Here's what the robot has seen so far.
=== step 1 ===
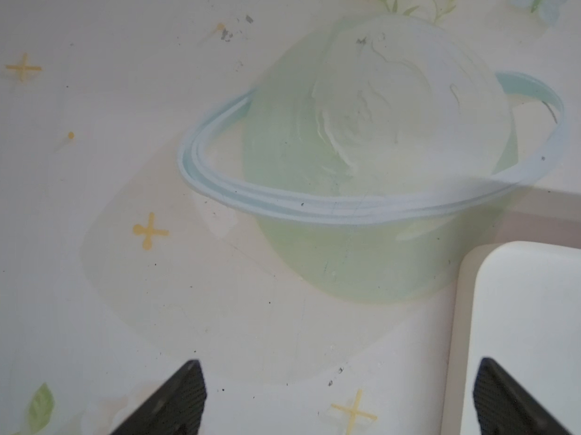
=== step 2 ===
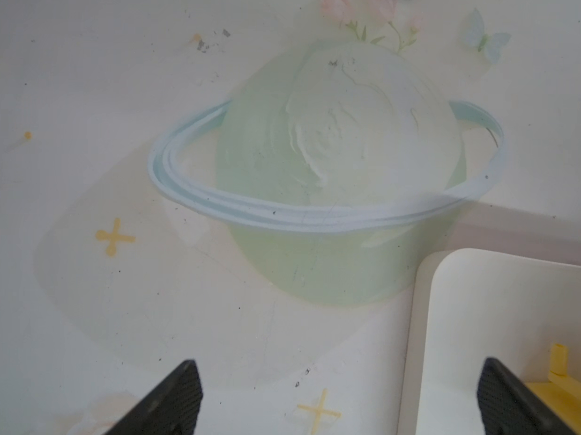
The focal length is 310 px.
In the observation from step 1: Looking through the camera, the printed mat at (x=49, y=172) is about 248 mm away.
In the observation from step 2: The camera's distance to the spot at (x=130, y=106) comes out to 236 mm.
